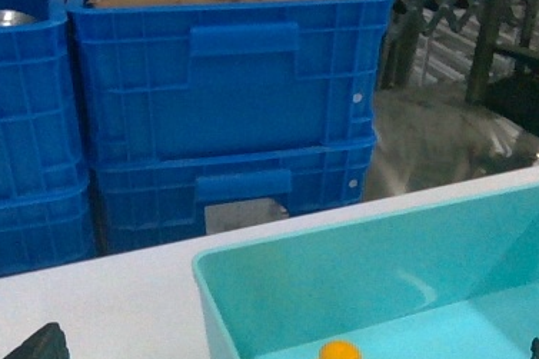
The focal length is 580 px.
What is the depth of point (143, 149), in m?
0.590
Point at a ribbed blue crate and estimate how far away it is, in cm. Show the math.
Location: (242, 77)
Opposite edges: (83, 74), (379, 44)
Size in the image = sqrt((379 - 83)^2 + (74 - 44)^2) = 298 px
Real size ≈ 30.1 cm
Depth = focal length * real size / size in the image = 580 * 30.1 / 298 = 58.6 cm
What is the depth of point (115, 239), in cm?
63.9
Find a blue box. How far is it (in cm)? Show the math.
Location: (153, 203)
Opposite edges: (103, 209), (363, 182)
Size in the image = sqrt((363 - 103)^2 + (209 - 182)^2) = 261 px
Real size ≈ 29.9 cm
Depth = focal length * real size / size in the image = 580 * 29.9 / 261 = 66.4 cm
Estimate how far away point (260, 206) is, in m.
0.656
